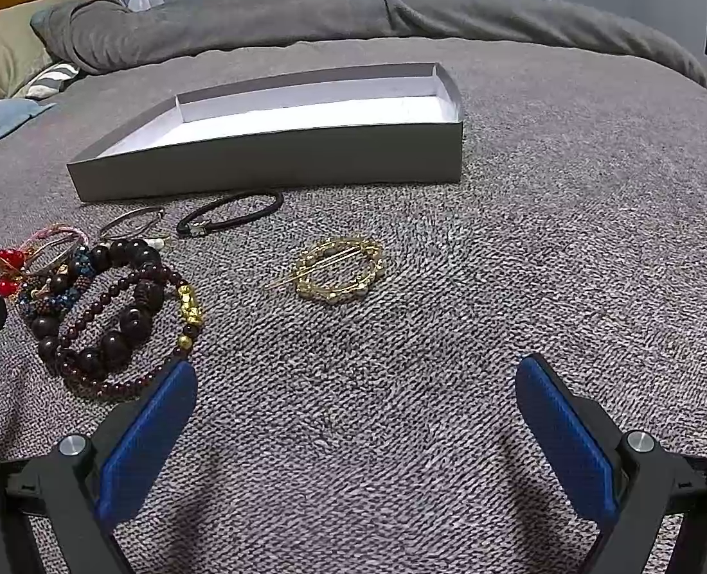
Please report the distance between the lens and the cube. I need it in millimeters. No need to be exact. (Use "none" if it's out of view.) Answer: none
